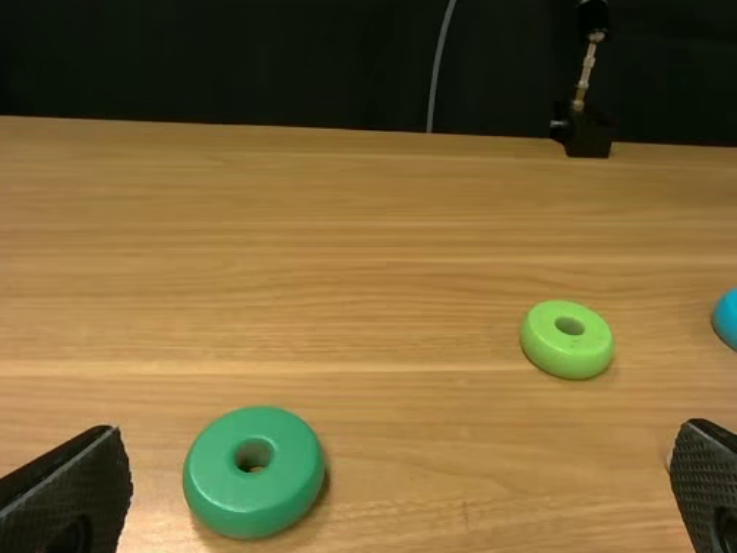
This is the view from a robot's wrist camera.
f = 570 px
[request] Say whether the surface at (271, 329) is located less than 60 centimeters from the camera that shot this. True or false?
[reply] true
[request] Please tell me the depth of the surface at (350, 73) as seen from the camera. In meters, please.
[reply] Somewhere near 0.675 meters.
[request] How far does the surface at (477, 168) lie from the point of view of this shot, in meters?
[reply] I'd say 0.540 meters.
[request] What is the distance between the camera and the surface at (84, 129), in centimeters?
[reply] 56.0 centimeters, roughly.
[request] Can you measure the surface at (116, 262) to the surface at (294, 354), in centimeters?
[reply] Looks like 14.9 centimeters.
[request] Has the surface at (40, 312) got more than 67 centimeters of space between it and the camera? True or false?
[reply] false
